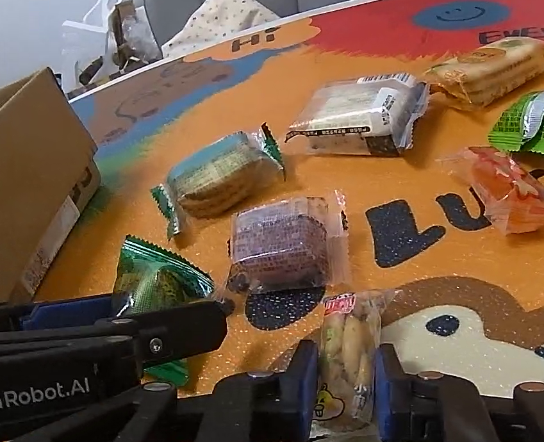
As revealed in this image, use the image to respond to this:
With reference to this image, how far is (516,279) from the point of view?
0.177 m

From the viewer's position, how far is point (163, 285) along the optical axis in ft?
0.640

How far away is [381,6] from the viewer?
488 mm

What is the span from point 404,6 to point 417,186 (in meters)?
0.319

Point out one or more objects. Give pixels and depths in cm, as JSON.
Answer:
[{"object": "light green packet", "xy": [535, 124], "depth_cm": 20.8}, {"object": "beige biscuit packet", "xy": [490, 68], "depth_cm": 26.4}, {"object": "purple packet", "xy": [282, 238], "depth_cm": 20.5}, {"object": "white cracker packet", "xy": [359, 117], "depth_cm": 25.9}, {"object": "teal cracker packet", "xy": [218, 174], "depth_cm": 26.8}, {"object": "orange packet", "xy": [509, 195], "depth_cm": 18.0}]

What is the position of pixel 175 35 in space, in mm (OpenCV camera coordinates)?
(-232, -423, 1033)

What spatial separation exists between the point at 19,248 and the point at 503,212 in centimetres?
26.3

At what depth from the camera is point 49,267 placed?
0.300 m

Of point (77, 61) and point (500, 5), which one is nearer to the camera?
point (500, 5)

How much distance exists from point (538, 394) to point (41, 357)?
0.355ft

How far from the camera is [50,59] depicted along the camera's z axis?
2.029 meters

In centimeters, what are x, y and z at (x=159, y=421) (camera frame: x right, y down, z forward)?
(-2.2, 3.6, 8.1)

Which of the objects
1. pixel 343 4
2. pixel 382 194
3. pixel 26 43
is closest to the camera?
pixel 382 194

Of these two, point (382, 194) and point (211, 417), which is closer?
point (211, 417)

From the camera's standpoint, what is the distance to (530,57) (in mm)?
268

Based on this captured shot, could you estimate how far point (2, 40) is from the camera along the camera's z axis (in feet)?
6.403

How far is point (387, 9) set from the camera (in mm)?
474

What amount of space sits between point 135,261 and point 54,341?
0.094 m
